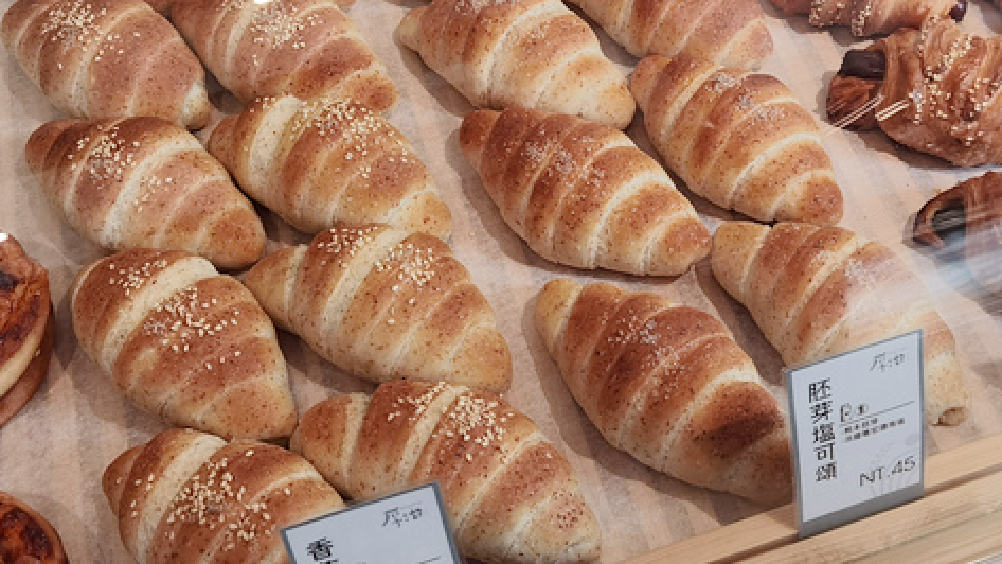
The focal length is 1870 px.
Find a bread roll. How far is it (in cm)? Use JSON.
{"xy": [327, 164], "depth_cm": 93.5}
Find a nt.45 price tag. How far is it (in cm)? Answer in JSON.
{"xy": [859, 433], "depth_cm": 73.5}
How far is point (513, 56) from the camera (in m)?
1.00
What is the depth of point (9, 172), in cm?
96.5
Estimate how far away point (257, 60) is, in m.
1.00
